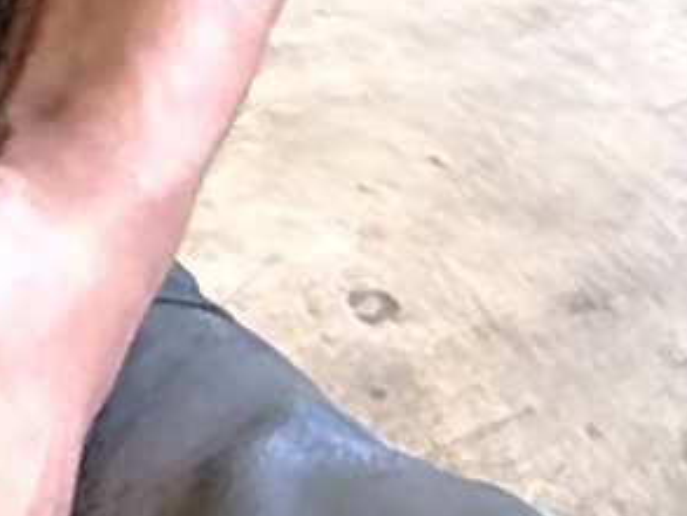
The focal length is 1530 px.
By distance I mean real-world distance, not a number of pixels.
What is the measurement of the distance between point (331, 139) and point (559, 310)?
0.573 ft

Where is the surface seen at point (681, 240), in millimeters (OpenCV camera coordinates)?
(169, -9, 760)

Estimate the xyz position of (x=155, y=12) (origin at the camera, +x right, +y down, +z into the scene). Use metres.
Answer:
(-0.035, -0.045, 0.287)

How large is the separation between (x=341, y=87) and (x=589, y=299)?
0.669 feet

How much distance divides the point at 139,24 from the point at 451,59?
59.7 cm

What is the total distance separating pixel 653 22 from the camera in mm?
881

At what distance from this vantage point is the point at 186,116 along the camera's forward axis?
0.927 feet

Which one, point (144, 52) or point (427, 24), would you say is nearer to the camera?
point (144, 52)

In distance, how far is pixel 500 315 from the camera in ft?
2.430

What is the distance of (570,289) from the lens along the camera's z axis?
74.0 cm

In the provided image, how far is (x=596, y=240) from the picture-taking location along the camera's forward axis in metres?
0.763

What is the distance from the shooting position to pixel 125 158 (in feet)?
0.886

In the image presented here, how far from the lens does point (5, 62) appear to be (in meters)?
0.298

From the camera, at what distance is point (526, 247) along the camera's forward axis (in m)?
0.764

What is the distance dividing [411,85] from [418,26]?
0.156ft

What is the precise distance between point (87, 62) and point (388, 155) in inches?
21.45

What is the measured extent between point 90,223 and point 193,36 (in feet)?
0.159

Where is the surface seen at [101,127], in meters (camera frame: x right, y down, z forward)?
(-0.042, -0.023, 0.272)

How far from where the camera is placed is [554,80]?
0.855 metres
